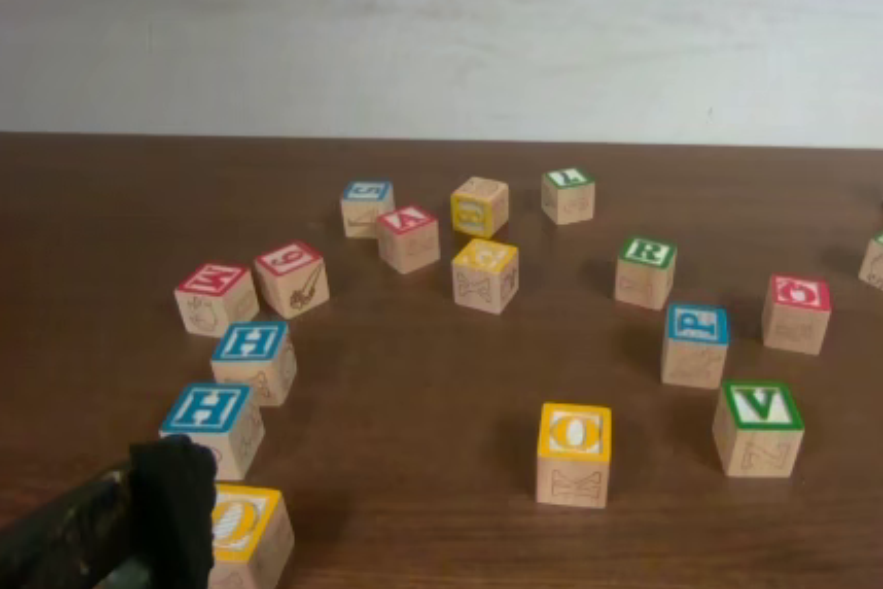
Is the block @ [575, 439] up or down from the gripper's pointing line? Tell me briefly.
Go down.

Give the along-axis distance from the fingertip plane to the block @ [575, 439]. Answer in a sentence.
In the pointing direction, the distance still to close between the jaws and the block @ [575, 439] is 144 mm.

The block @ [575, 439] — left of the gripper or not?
No

